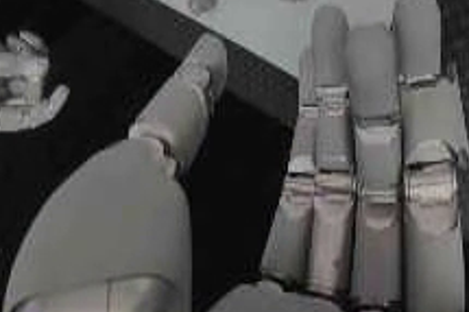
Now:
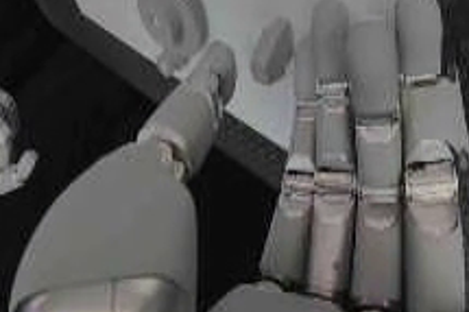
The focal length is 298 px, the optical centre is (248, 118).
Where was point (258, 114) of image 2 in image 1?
[279, 49]
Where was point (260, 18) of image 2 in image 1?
out of view
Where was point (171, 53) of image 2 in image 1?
out of view
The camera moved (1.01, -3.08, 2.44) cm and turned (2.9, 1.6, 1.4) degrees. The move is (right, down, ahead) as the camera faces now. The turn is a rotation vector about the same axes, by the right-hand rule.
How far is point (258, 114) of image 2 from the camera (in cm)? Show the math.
In image 1: (279, 49)
Lens distortion: too large to triangulate
Estimated depth ≈ 21.3 cm
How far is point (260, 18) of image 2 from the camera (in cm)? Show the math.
In image 1: out of view, so can't triangulate
Estimated depth ≈ 15.0 cm
